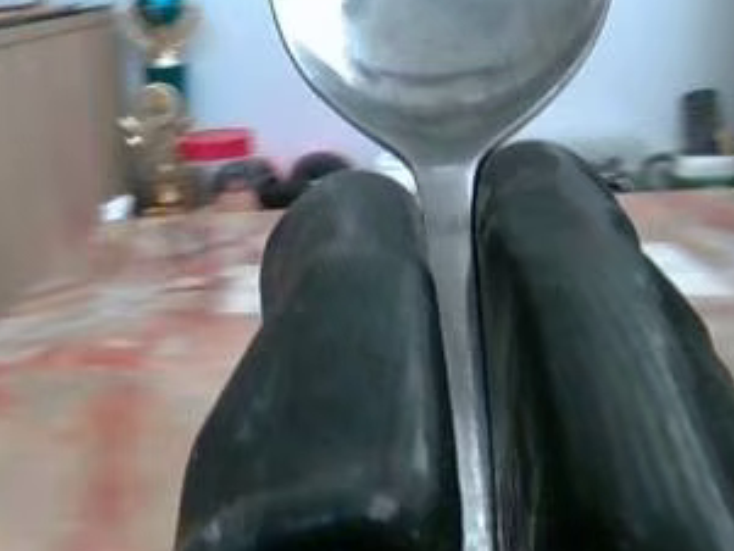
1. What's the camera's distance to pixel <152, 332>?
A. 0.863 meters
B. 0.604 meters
B
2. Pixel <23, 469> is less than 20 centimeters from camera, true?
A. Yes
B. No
B
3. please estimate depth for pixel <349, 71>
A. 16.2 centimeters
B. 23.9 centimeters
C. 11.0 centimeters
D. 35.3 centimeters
C
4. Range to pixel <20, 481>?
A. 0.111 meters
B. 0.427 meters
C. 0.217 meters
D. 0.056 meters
B
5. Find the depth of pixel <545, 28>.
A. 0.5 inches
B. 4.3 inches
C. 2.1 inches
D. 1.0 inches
B
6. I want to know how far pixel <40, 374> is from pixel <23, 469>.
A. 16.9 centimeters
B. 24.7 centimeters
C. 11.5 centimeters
C
